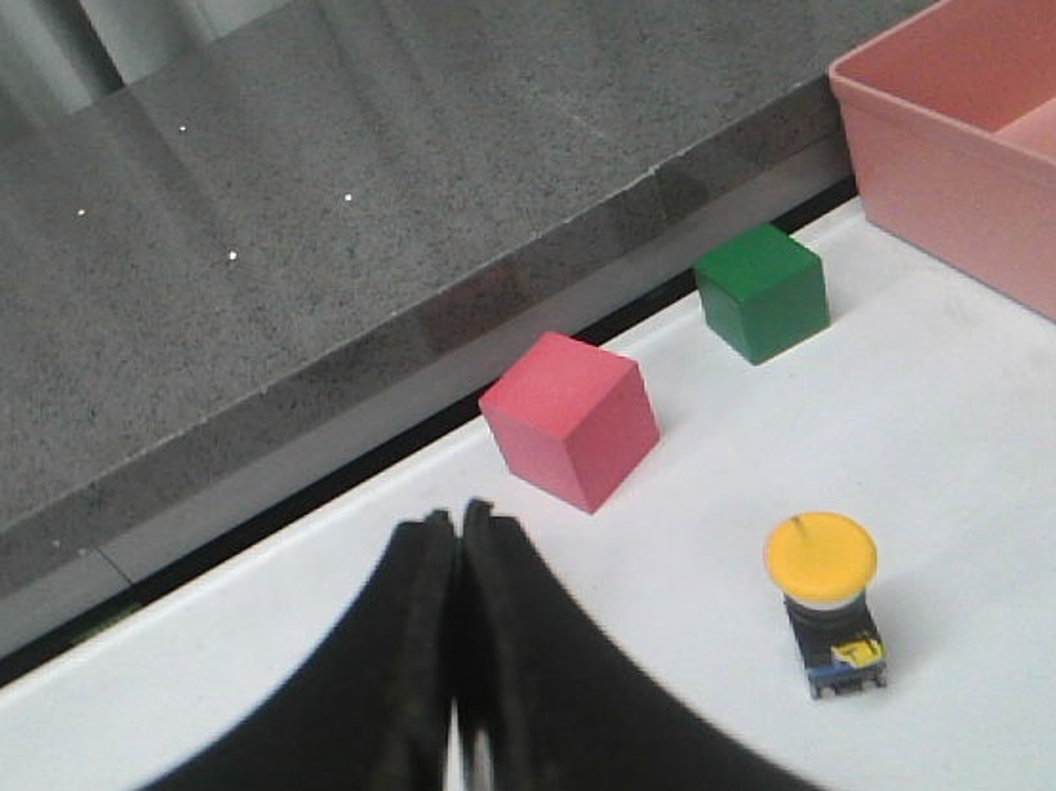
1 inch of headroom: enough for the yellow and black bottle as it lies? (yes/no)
No.
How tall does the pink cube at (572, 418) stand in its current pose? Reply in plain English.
As it sits, the pink cube at (572, 418) is 2.3 inches tall.
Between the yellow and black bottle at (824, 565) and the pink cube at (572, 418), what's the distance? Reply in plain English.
The 3D distance between the yellow and black bottle at (824, 565) and the pink cube at (572, 418) comes to 5.7 inches.
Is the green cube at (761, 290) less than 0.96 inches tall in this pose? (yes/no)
No.
